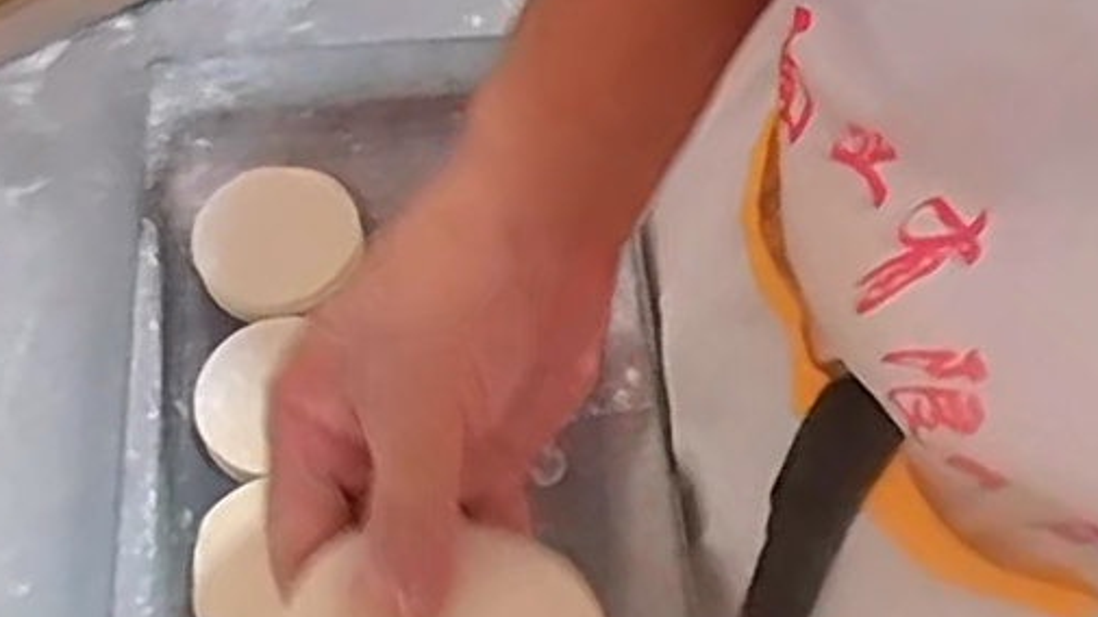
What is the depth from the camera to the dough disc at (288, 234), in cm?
69.2
